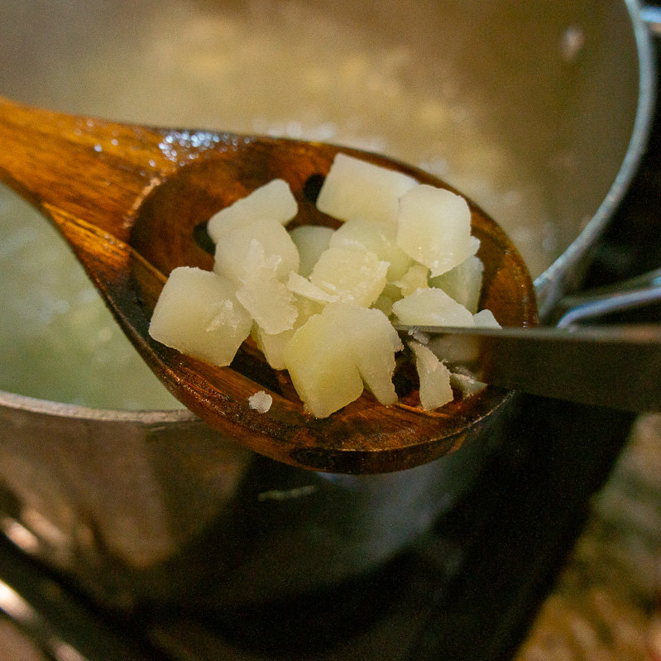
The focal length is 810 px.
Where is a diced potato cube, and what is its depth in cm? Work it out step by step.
Pixel: (199, 316)
Endpoints: (164, 286), (237, 347)
Size in pixels = √((237 − 164)² + (347 − 286)²) = 95 px
Real size ≈ 1.8 cm
Depth = focal length × real size / size in pixels = 810 × 1.8 / 95 = 15.3 cm
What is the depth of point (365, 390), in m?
0.151
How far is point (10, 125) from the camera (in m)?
0.208
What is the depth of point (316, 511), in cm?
18.1
